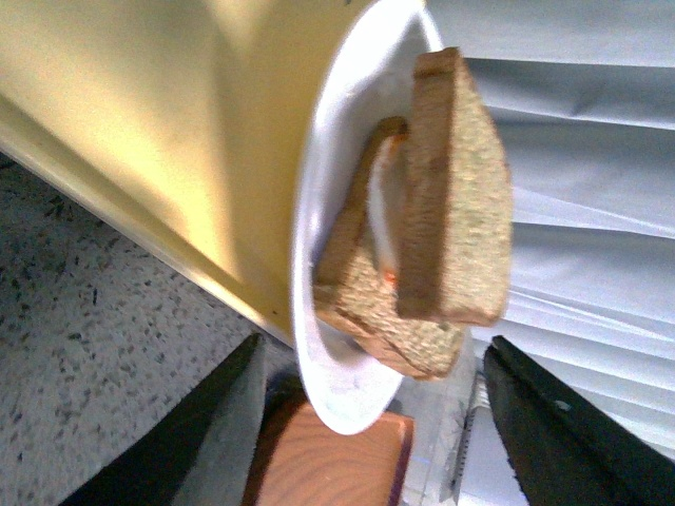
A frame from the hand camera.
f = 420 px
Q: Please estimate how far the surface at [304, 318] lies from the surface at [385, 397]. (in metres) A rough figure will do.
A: 0.11 metres
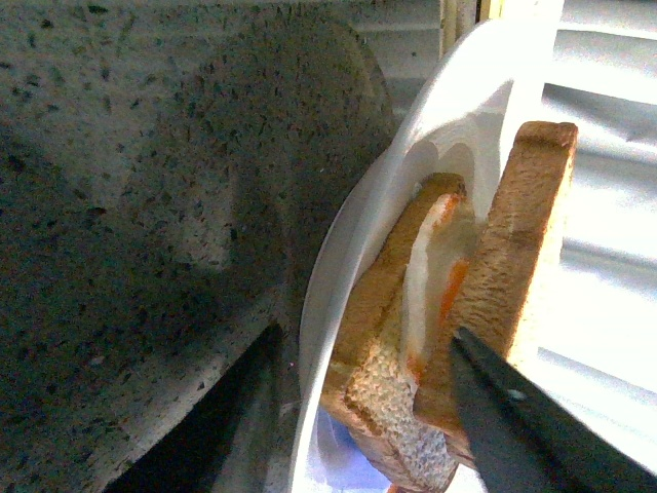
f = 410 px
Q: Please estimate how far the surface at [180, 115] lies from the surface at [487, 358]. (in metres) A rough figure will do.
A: 0.08 metres
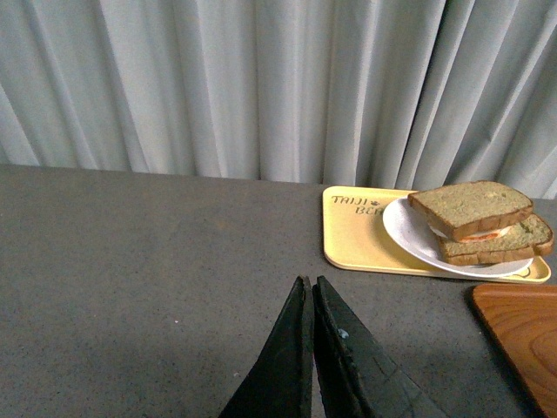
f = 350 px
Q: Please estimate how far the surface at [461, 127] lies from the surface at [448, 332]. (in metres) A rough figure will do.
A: 0.36 metres
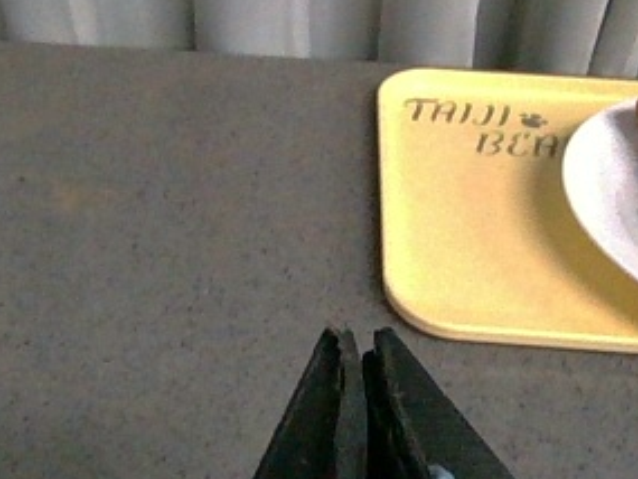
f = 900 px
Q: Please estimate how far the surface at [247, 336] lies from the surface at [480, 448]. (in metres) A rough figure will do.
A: 0.32 metres
